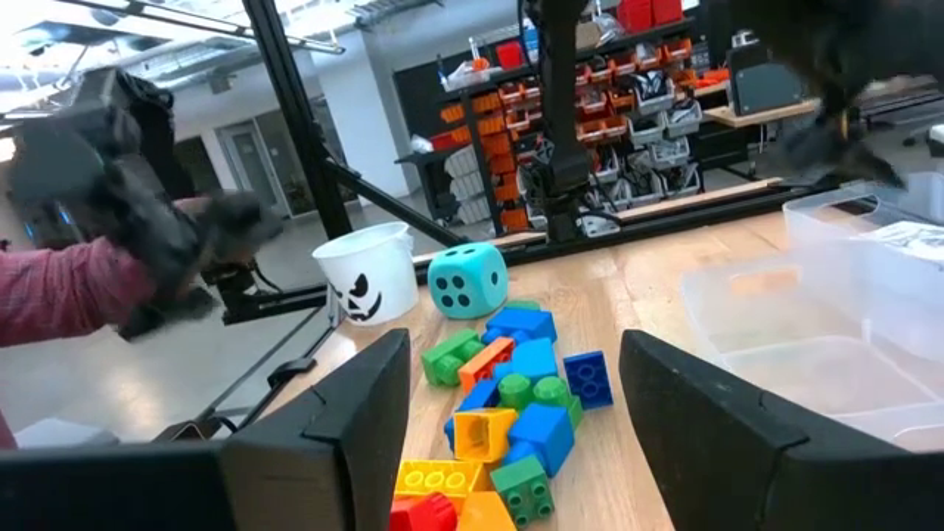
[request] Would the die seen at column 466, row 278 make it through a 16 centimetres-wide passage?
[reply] yes
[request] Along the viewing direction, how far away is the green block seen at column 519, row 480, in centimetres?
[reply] 29.8 centimetres
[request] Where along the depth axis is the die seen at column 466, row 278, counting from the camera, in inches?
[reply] 23.6 inches
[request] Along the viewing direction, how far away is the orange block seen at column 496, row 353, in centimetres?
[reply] 45.4 centimetres
